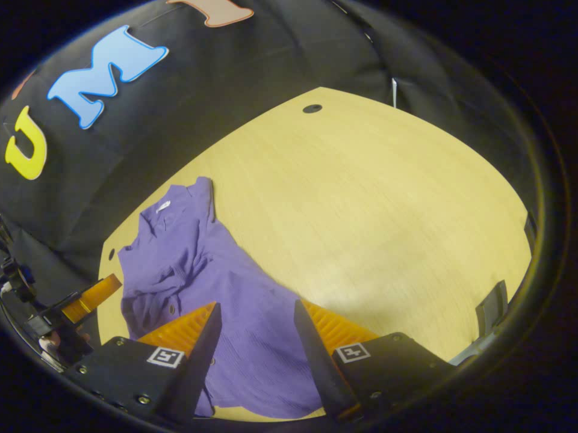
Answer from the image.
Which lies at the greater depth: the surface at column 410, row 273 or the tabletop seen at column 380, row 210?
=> The tabletop seen at column 380, row 210.
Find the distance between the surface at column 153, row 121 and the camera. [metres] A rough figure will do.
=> About 0.38 m.
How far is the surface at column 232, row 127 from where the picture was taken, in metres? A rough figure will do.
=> About 0.54 m.
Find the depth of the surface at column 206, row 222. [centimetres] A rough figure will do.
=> About 34 cm.
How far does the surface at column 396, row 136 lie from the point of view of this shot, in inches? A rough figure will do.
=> About 12 in.
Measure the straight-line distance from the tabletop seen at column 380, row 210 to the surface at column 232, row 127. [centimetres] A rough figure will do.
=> About 52 cm.
